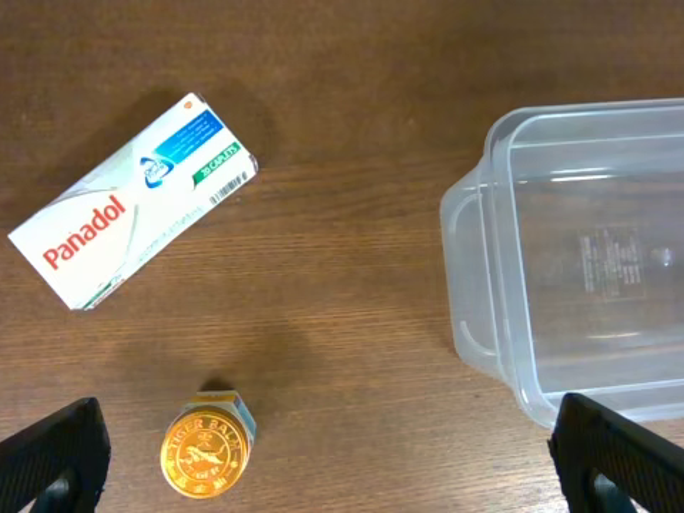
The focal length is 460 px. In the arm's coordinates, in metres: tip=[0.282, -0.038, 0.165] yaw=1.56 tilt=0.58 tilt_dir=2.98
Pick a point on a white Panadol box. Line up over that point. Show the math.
White Panadol box: at (107, 225)
Spot straight below the gripper: (302, 350)
Gap right in the picture ≈ -0.101 m
Gap up in the picture ≈ 0.065 m
Picture right, in the arm's axes = (cos(yaw), sin(yaw)) = (cos(1.56), sin(1.56)) = (0.011, 1.000)
Picture up, in the arm's axes = (-sin(yaw), cos(yaw)) = (-1.000, 0.011)
Move = gap right × picture right + gap up × picture up = -0.101 × (0.011, 1.000) + 0.065 × (-1.000, 0.011) = (-0.066, -0.100) m
Target = tip + move = (0.282, -0.038) + (-0.066, -0.100) = (0.216, -0.138) m
Length of the move = √((-0.066)² + (-0.100)²) = 0.120 m
Already lined up (within 0.02 m)? 0.120 ≥ 0.02, so no
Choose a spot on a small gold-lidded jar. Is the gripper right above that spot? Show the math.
Small gold-lidded jar: at (208, 442)
Spot straight below the gripper: (302, 350)
Gap right in the picture ≈ -0.044 m
Gap up in the picture ≈ -0.036 m
Picture right, in the arm's axes = (cos(yaw), sin(yaw)) = (cos(1.56), sin(1.56)) = (0.011, 1.000)
Picture up, in the arm's axes = (-sin(yaw), cos(yaw)) = (-1.000, 0.011)
Move = gap right × picture right + gap up × picture up = -0.044 × (0.011, 1.000) + (-0.036) × (-1.000, 0.011) = (0.036, -0.044) m
Target = tip + move = (0.282, -0.038) + (0.036, -0.044) = (0.318, -0.082) m
Length of the move = √(0.036² + (-0.044)²) = 0.057 m
Lined up (within 0.02 m)? 0.057 ≥ 0.02, so no
